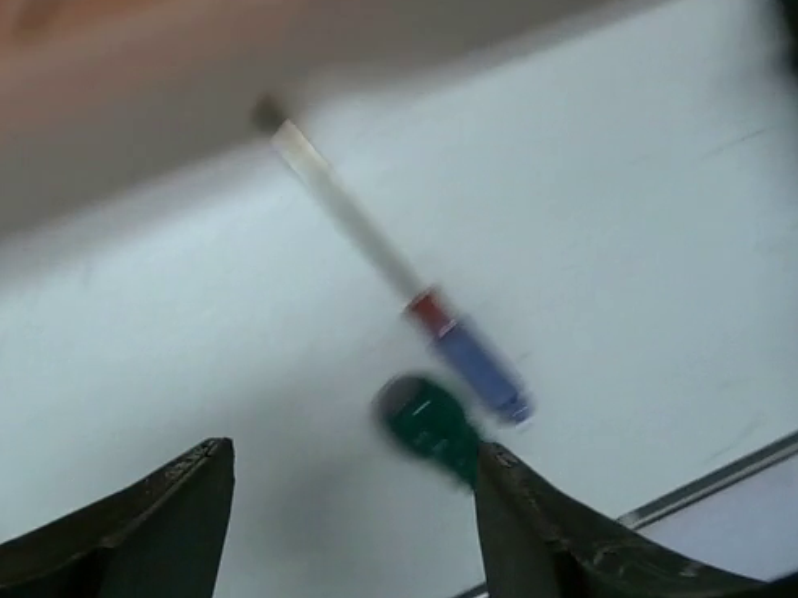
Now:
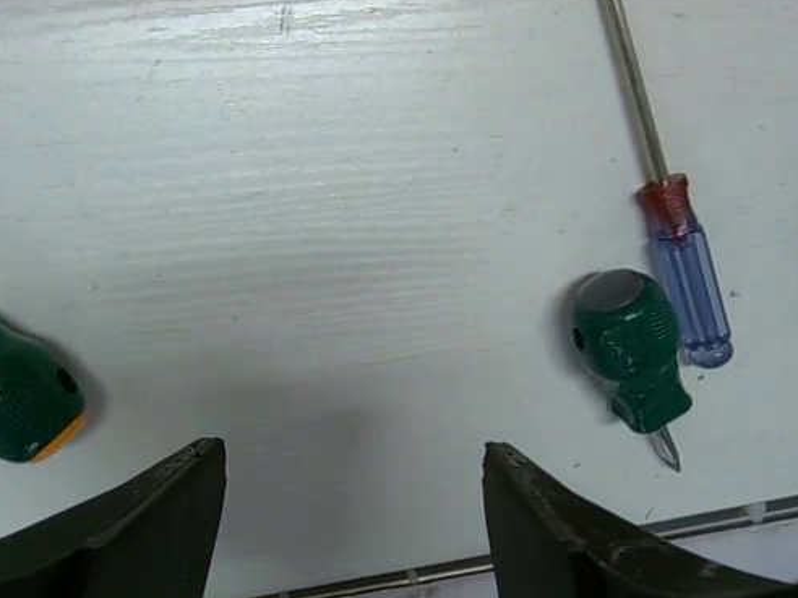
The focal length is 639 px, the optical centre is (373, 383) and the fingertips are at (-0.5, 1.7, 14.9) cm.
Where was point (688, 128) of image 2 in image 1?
[426, 252]
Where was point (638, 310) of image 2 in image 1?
[423, 403]
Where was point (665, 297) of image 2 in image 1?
[450, 382]
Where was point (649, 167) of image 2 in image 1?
[408, 288]
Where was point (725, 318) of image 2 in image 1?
[521, 377]
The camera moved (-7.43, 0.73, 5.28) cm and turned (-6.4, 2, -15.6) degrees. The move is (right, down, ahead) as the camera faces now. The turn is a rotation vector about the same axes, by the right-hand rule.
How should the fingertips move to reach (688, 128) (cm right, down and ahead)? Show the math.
Match in image 1: (426, 252)
Lens distortion: small
Corrected for the turn = (426, 252) rotated by (6.4, -2, 15.6) degrees = (449, 194)
Parallax in x = 449 - 688 = -239 px
Pixels from centre = 449 - 373 = 76 px
Depth = (focal length · move right - pixels from centre · move ahead) / parallax = (639 · (-7.43) - 76 · 5.28) / (-239) = (-4747.77 - 401.28) / (-239) = -5149.05 / (-239) = 21.5 cm
Right of the camera ≈ 10.7 cm
Down from the camera ≈ -8.7 cm
From the fingertips = (right, down, depth) - fingertips = (10.7, -8.7, 21.5) - (-0.5, 1.7, 14.9) = (11.2, -10.4, 6.6) cm
Between the fingers? no
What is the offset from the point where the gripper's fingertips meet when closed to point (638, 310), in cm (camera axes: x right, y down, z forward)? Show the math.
Match in image 1: (423, 403)
Lens distortion: small
Corrected for the turn = (423, 403) rotated by (6.4, -2, 15.6) degrees = (403, 342)
Parallax in x = 403 - 638 = -235 px
Pixels from centre = 403 - 373 = 30 px
Depth = (focal length · move right - pixels from centre · move ahead) / parallax = (639 · (-7.43) - 30 · 5.28) / (-235) = (-4747.77 - 158.4) / (-235) = -4906.17 / (-235) = 20.9 cm
Right of the camera = (x - centre x) · depth / focal length = (638 - 373) · 20.9 / 639 = 8.7 cm
Down from the camera = (y - centre y) · depth / focal length = (310 - 383) · 20.9 / 639 = -2.4 cm
From the fingertips = (right, down, depth) - fingertips = (8.7, -2.4, 20.9) - (-0.5, 1.7, 14.9) = (9.2, -4.1, 6.0) cm
Between the fingers? no
